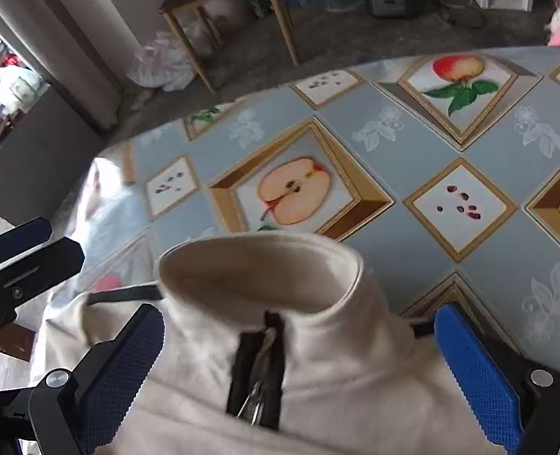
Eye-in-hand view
How far is the surface at <340, 153> from where the picture was taken? Reply in plain English.
Answer:
Its depth is about 28.8 centimetres.
How far is the surface at <426, 22> from where the picture was taken? Reply in plain English.
Answer:
Its depth is about 105.4 centimetres.
How far is the surface at <107, 311> from where the picture was taken? Reply in plain English.
Answer:
Its depth is about 27.2 centimetres.
